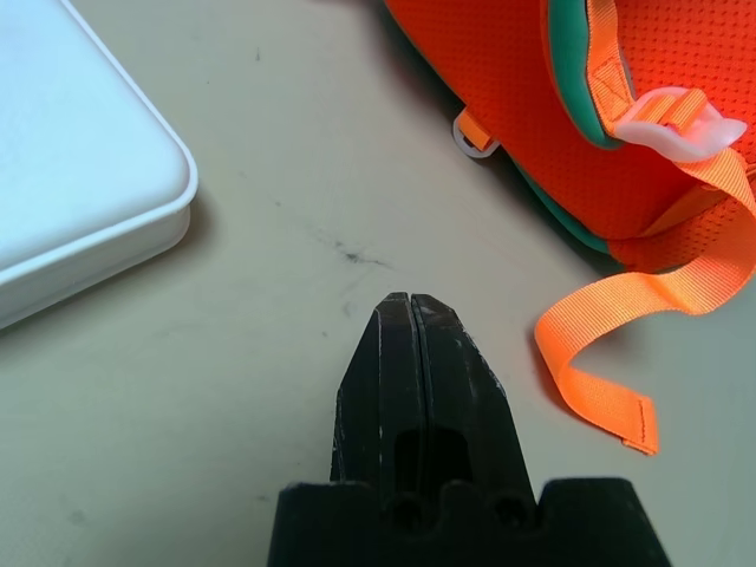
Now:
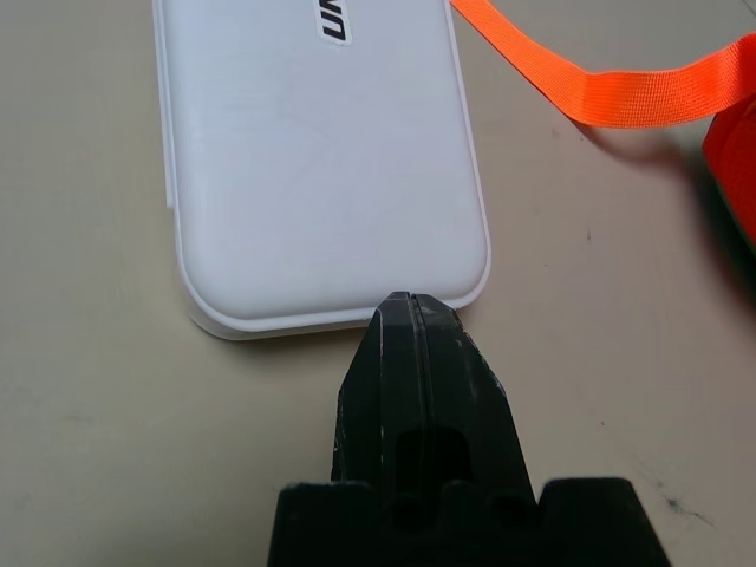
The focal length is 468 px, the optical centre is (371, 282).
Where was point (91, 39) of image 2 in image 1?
out of view
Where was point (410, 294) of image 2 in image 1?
moved
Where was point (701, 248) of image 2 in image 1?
[382, 64]
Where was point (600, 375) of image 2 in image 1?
[274, 168]
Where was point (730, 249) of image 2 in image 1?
[411, 64]
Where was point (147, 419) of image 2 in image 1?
out of view
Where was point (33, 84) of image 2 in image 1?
out of view
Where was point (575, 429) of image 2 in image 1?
[246, 211]
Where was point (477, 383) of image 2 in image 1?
on the gripper
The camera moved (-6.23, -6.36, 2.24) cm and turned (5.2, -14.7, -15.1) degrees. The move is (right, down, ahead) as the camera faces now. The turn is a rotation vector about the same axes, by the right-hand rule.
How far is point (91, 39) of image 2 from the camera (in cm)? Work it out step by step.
In image 1: out of view, so can't triangulate
Depth by eye ≈ 15.2 cm
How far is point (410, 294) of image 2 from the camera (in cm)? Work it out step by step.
In image 1: it moved, so can't triangulate
Depth by eye ≈ 12.3 cm
